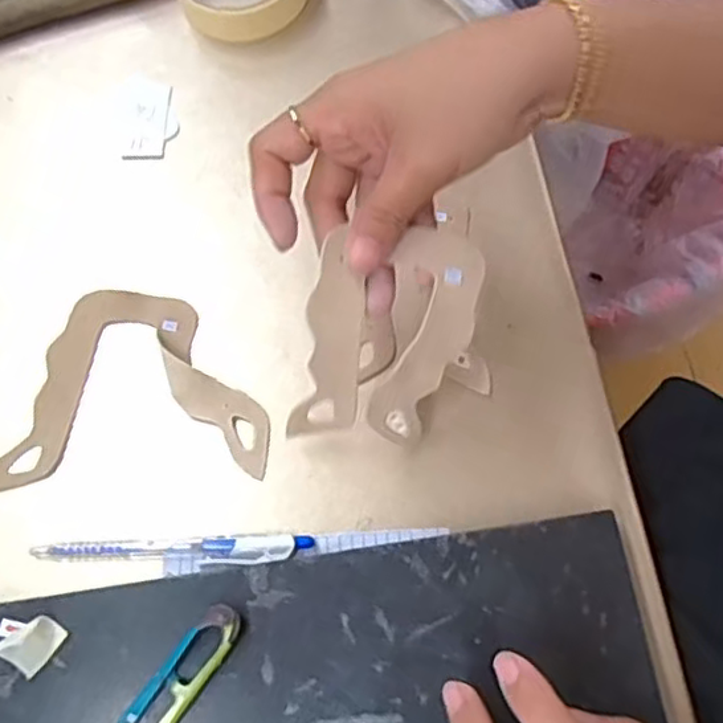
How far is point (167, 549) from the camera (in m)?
0.370
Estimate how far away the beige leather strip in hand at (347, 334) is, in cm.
35.2
